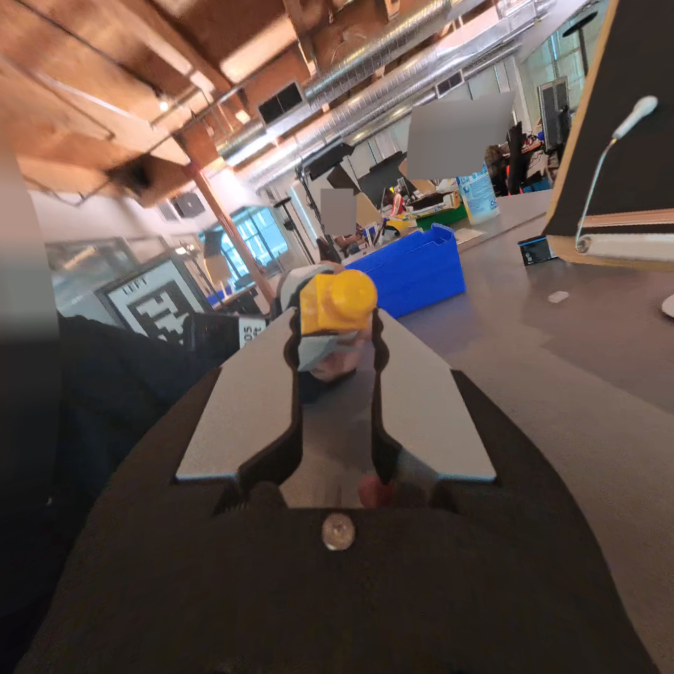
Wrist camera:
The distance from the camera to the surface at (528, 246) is 0.436 meters.
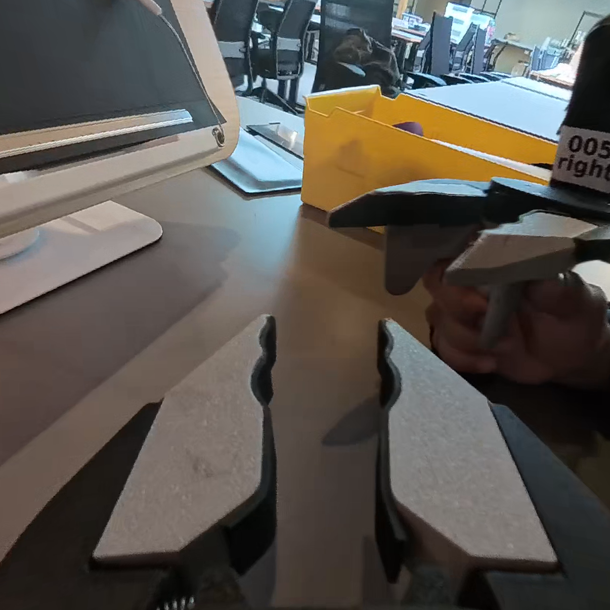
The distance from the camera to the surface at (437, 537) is 0.060 meters.
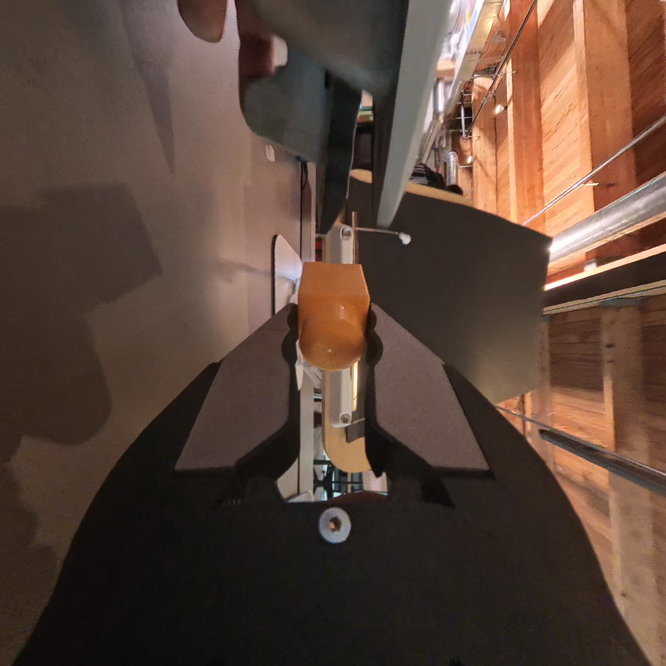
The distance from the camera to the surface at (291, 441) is 0.072 meters.
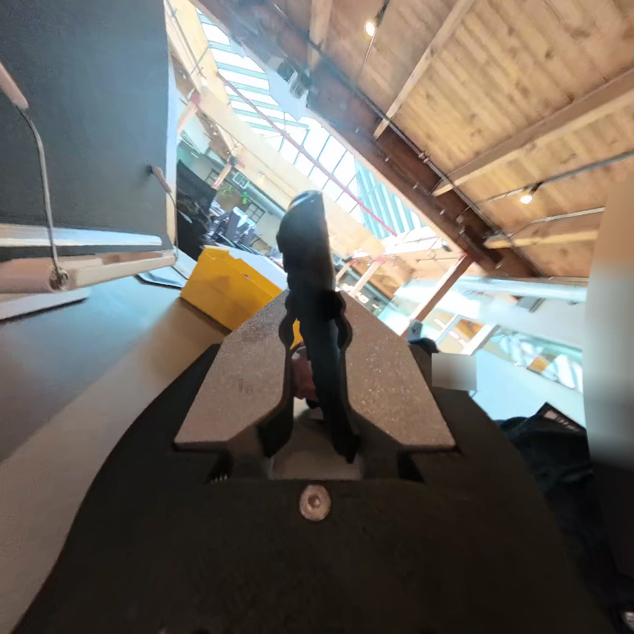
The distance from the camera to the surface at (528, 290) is 3.642 meters.
